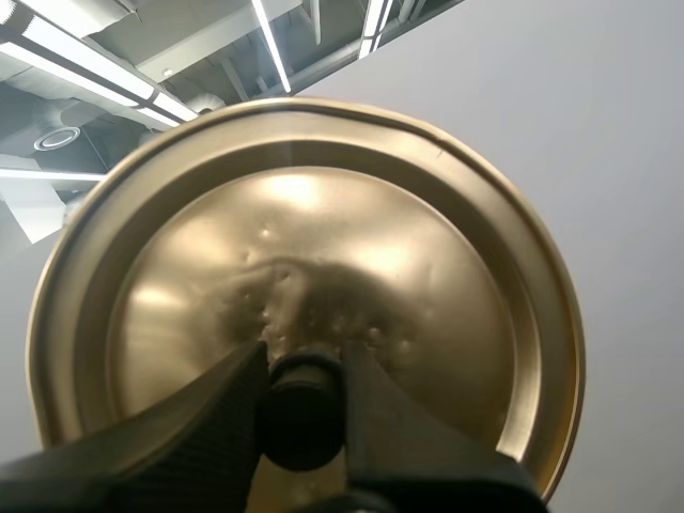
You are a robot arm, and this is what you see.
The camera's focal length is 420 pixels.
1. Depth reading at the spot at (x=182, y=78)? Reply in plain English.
Somewhere near 120.6 in.
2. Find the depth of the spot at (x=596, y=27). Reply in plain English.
14.0 in, roughly.
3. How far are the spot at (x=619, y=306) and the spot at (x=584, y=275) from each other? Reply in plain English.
Somewhere around 2.0 in.
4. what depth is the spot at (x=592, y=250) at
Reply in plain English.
It's 15.1 in away.
